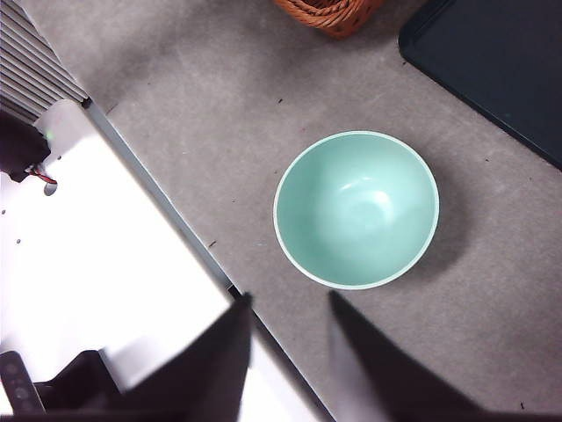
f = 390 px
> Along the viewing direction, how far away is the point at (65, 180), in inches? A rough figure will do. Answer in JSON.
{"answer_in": 18}
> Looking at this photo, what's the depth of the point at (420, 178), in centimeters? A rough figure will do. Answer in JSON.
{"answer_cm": 29}
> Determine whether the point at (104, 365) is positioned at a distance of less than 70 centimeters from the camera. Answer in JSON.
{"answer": true}
